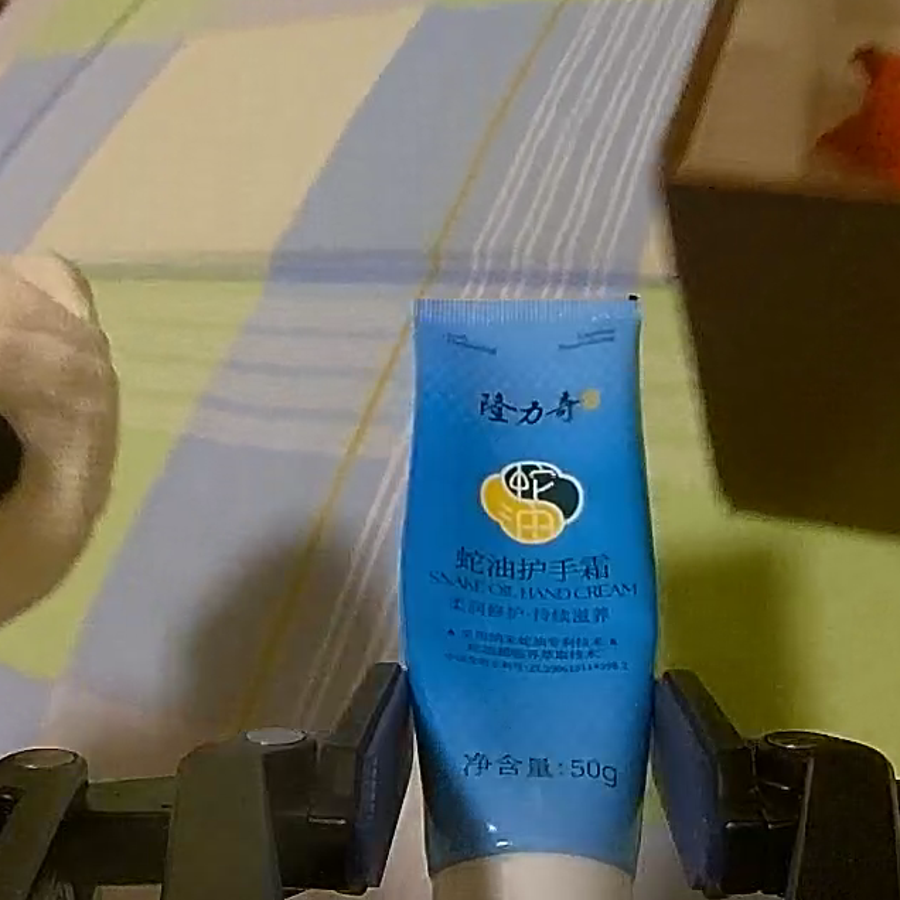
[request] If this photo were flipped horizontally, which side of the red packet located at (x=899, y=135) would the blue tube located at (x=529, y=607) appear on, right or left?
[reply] right
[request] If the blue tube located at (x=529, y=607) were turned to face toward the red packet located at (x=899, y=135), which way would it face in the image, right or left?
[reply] right
